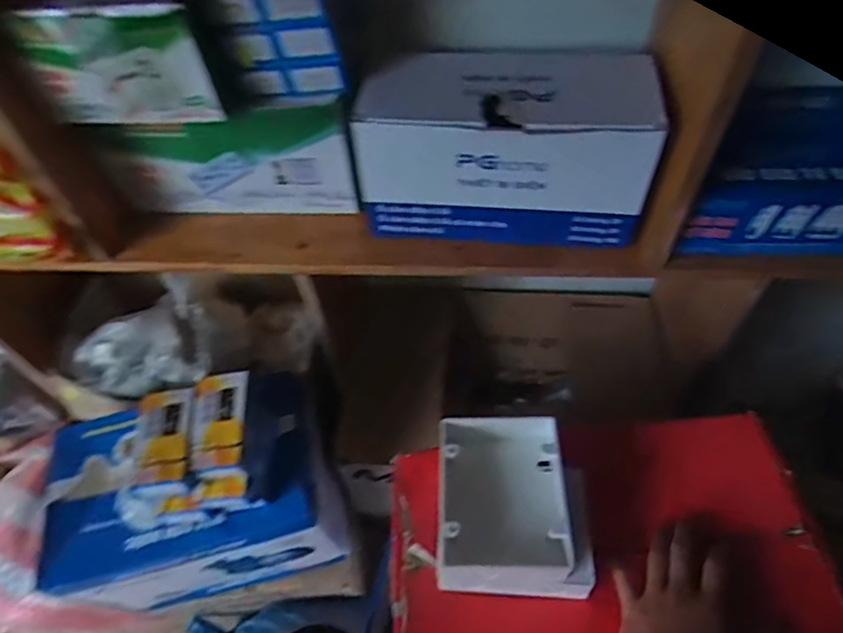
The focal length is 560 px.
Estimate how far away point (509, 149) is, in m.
0.518
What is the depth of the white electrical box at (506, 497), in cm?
51.0
